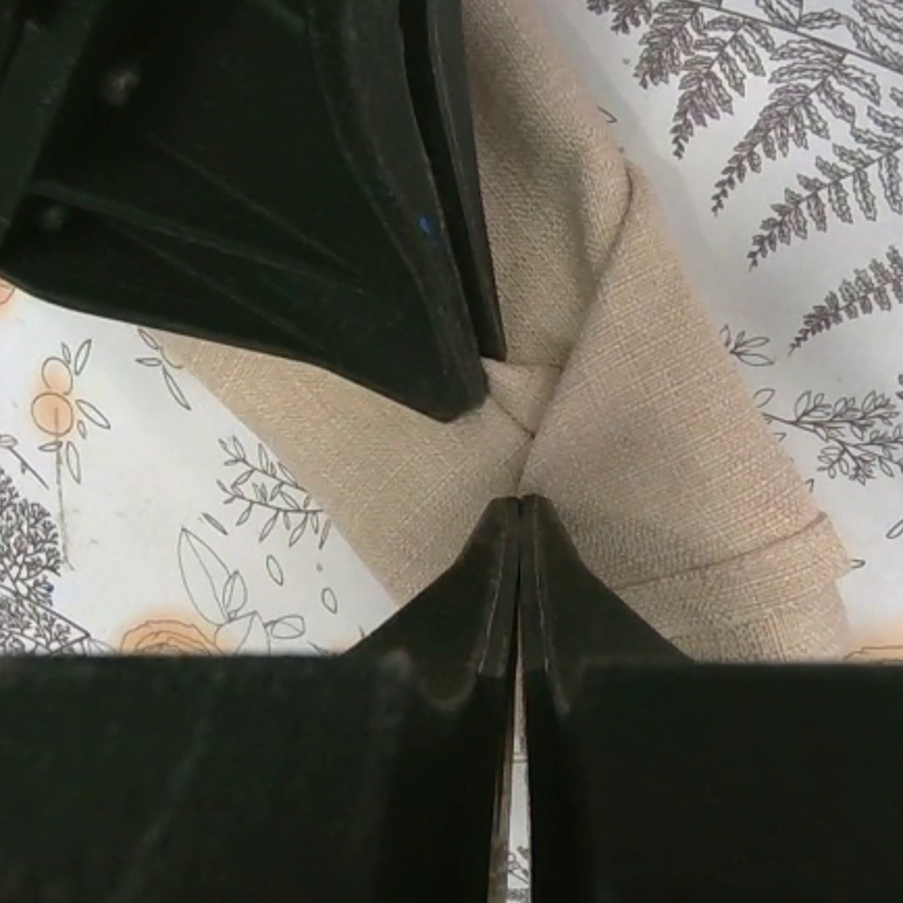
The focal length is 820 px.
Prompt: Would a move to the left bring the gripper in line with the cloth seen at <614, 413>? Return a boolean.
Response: False

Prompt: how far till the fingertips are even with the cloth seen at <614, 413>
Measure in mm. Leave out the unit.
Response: 13

